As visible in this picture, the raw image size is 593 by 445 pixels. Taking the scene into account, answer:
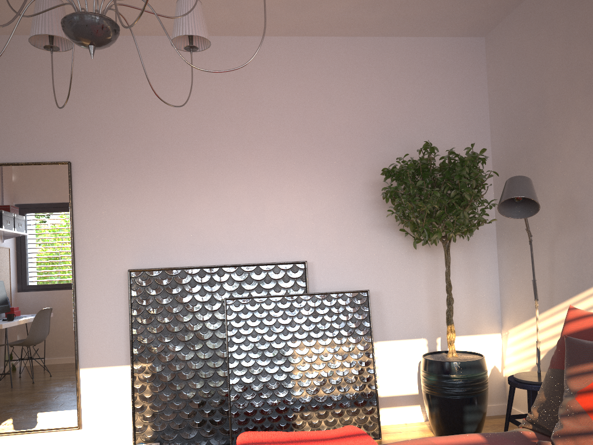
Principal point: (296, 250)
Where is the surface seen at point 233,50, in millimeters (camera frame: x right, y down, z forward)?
(-464, -1468, 3755)

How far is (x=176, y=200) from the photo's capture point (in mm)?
3676

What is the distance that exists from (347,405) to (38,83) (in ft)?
10.2

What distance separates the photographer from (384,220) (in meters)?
3.85

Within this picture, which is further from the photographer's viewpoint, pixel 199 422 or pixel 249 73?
pixel 249 73

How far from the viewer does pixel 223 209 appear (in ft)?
12.2

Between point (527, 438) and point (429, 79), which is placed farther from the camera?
point (429, 79)

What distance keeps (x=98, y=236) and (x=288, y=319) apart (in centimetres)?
145

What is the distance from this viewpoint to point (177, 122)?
369cm

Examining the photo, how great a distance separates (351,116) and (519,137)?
3.92 feet

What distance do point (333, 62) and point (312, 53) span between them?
0.17 meters

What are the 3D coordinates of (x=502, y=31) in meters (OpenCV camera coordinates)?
(1.50, -1.59, 3.73)

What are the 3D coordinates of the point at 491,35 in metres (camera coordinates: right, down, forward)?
(1.48, -1.63, 3.88)

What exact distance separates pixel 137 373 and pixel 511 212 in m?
2.56

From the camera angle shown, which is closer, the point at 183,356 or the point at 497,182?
the point at 183,356

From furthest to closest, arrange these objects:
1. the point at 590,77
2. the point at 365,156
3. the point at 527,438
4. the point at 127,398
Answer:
the point at 365,156
the point at 127,398
the point at 590,77
the point at 527,438

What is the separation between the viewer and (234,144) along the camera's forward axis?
12.3 ft

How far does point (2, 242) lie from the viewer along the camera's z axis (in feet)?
11.5

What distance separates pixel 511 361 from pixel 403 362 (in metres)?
0.80

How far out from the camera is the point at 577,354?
1.90 meters

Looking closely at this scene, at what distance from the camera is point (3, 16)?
3314mm

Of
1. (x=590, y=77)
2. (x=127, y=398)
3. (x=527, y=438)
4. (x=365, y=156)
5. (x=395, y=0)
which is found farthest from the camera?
(x=365, y=156)

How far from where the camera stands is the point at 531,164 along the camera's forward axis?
344 cm
